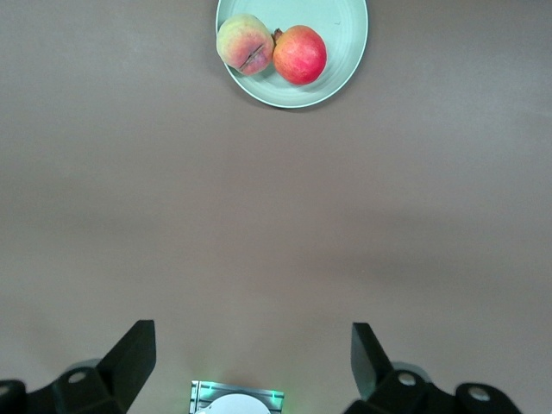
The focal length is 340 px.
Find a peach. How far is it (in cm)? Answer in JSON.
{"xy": [244, 39], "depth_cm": 46.3}
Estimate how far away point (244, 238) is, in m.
0.605
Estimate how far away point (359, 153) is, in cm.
56.2
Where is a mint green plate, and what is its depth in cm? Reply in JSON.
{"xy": [340, 21], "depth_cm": 50.8}
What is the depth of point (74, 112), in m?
0.551
